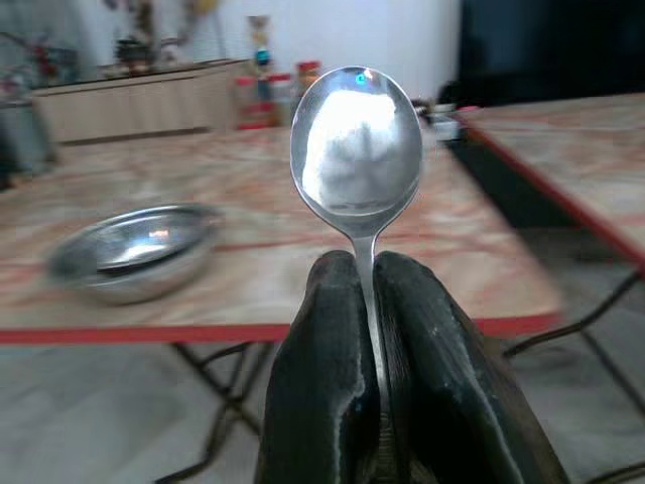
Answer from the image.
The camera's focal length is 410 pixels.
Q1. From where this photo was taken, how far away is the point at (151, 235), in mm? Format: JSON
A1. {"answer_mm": 454}

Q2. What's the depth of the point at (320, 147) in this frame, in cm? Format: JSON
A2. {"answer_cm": 12.5}

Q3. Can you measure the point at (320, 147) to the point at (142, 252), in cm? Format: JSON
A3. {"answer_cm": 37.9}

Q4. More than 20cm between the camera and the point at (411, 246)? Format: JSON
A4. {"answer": true}

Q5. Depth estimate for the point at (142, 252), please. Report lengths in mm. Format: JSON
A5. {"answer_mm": 447}

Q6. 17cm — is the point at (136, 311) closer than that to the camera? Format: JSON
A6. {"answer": false}

